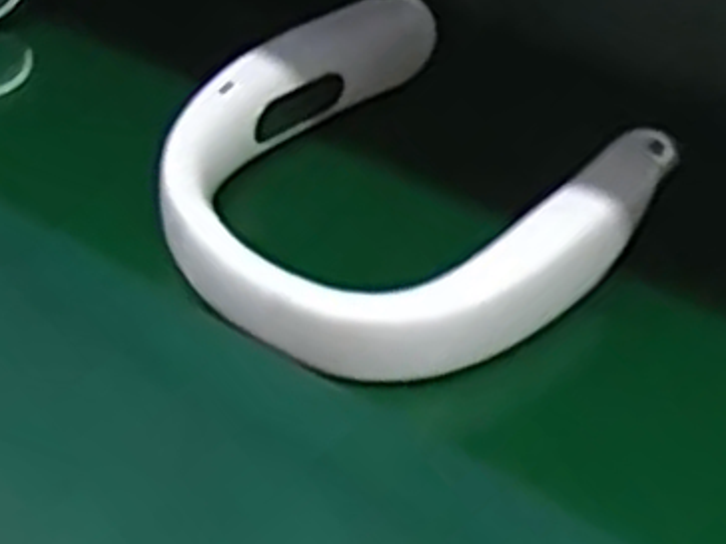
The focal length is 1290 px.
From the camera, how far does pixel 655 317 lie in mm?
583

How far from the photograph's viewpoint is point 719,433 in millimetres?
579

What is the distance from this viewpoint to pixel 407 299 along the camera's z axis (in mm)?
529

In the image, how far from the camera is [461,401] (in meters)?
0.559

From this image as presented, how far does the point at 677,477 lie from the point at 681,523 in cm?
1.9

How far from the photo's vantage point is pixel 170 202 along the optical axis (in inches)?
21.51

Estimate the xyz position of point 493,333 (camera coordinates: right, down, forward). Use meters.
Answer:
(0.052, 0.025, 0.545)

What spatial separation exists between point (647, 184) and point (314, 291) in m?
0.157

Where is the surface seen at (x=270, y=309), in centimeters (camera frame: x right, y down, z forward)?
(-3.9, 1.5, 53.1)

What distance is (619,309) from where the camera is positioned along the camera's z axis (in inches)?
23.04

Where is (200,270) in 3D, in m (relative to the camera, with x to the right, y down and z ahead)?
(-0.069, -0.001, 0.539)

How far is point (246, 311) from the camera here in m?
0.534

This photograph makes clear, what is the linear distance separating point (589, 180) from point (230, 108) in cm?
16.5

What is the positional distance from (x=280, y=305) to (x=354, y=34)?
175 millimetres

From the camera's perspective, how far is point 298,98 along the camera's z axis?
0.626 metres

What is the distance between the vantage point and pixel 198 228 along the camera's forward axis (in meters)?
0.542
